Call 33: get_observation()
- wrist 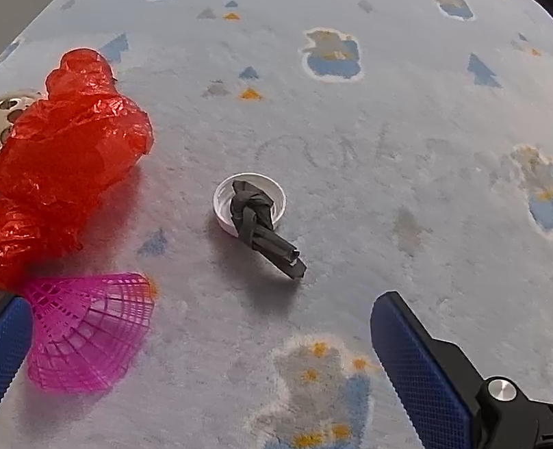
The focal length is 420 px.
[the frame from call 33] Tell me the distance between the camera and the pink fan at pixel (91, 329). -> around 19.2 centimetres
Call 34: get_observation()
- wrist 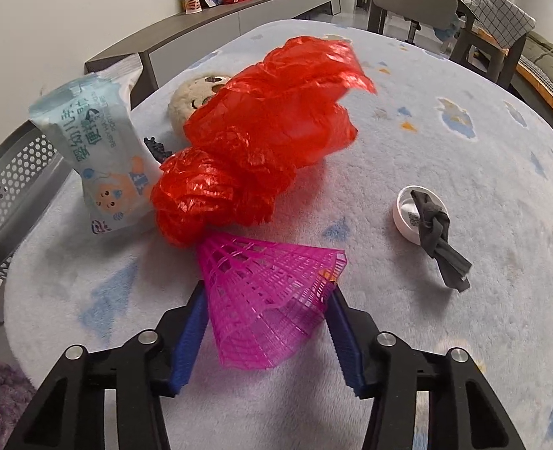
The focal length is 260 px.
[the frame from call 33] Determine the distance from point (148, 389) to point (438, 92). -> around 30.7 centimetres
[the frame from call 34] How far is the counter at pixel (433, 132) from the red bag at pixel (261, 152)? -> around 20.2 centimetres
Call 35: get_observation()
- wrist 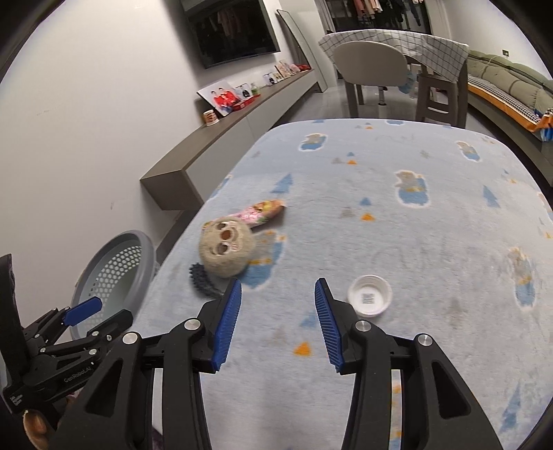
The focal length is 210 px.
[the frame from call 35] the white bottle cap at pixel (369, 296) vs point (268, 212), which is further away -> point (268, 212)
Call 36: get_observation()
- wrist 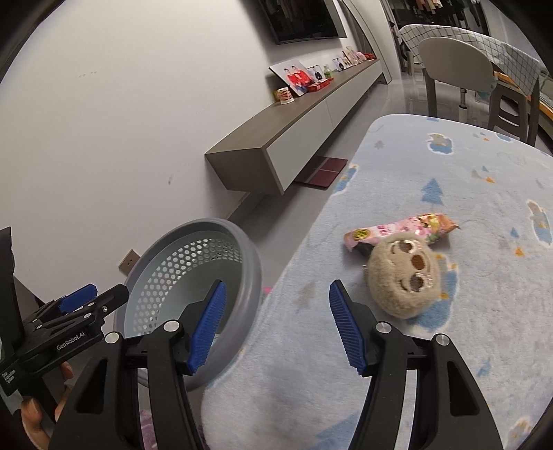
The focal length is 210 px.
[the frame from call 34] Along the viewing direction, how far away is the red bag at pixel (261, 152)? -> around 10.9 centimetres
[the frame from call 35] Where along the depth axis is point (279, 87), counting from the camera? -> around 143.6 centimetres
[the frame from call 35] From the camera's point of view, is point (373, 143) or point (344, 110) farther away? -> point (344, 110)
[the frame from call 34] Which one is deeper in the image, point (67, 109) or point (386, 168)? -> point (386, 168)
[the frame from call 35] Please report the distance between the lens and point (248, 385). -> around 15.8 centimetres
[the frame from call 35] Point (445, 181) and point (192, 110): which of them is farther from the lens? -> point (192, 110)
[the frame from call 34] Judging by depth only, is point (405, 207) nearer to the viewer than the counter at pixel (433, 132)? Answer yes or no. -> yes
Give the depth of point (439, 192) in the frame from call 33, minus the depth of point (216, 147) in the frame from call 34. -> 14.5 centimetres
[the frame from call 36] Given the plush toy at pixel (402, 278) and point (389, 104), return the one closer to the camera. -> the plush toy at pixel (402, 278)
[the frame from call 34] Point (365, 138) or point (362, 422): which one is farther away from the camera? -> point (365, 138)
